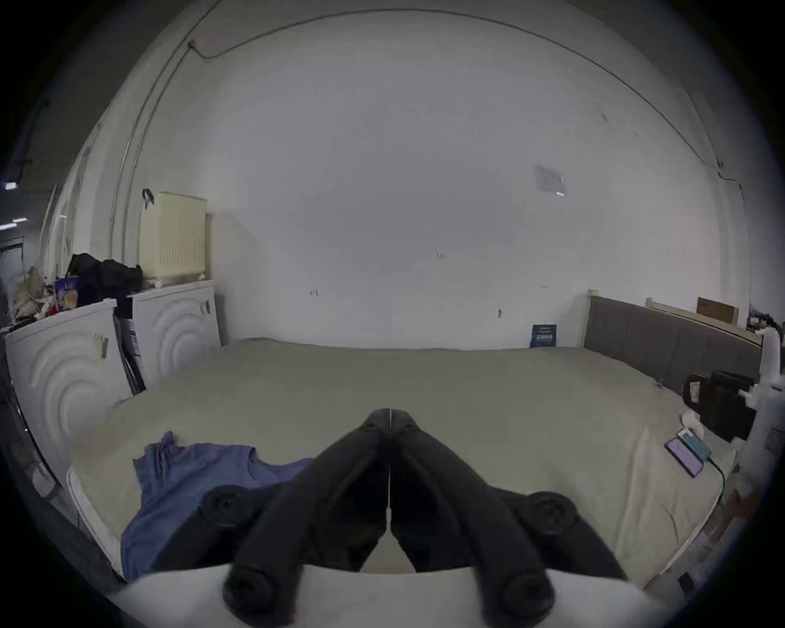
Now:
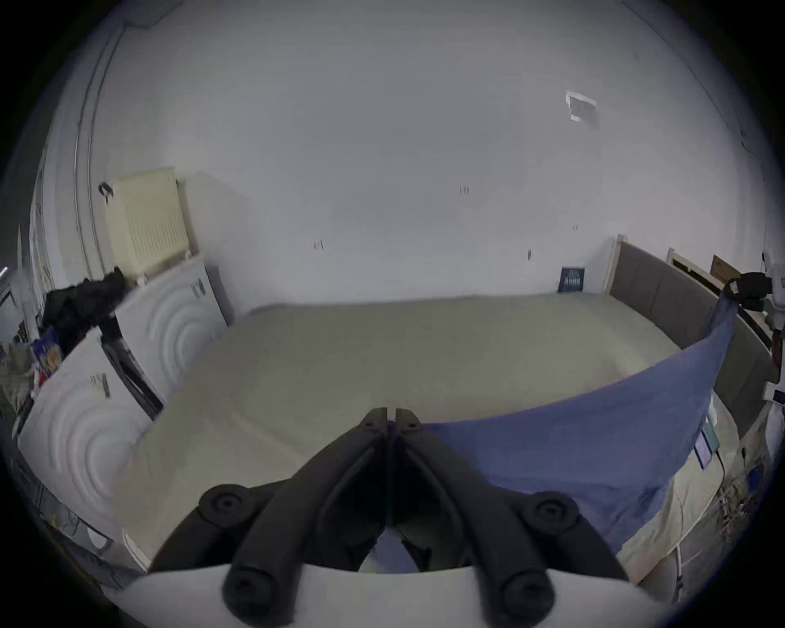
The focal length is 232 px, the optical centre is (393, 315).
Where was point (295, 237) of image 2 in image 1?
[295, 282]
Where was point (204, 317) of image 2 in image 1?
[202, 333]
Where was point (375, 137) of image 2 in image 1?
[370, 206]
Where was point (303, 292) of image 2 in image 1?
[294, 331]
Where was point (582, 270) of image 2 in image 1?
[553, 326]
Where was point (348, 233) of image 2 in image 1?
[339, 284]
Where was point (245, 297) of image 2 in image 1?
[241, 327]
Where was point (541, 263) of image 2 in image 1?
[511, 321]
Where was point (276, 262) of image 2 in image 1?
[276, 301]
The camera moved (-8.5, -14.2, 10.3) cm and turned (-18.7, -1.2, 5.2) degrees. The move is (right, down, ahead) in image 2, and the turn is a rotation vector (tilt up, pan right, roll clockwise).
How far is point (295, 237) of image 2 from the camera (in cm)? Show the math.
Same point in image 1: (295, 282)
Lens distortion: too large to triangulate
Depth by eye: about 95.5 cm
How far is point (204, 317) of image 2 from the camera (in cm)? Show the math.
Same point in image 1: (202, 333)
Lens distortion: too large to triangulate
Depth by eye: about 87.2 cm
